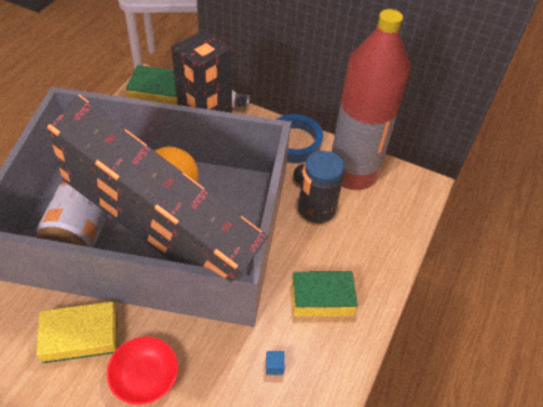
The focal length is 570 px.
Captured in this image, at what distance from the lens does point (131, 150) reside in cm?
66.2

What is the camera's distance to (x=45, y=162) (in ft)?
3.053

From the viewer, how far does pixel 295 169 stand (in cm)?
97.0

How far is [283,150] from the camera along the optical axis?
867 millimetres

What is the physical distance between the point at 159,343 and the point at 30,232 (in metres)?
0.294

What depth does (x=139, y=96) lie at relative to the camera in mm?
1068

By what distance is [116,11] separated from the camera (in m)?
2.379

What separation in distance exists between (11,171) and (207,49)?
1.136ft

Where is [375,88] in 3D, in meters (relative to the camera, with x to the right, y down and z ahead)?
(0.145, -0.162, 0.807)

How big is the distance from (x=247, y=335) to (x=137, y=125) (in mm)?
397

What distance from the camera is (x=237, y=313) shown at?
0.792 m

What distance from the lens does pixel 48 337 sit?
0.757 m

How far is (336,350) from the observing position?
2.627 ft

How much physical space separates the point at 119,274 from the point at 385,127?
444 mm

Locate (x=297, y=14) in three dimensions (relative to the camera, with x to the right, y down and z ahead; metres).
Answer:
(0.054, -0.392, 1.188)

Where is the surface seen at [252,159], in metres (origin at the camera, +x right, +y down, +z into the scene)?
(-0.032, -0.075, 0.972)
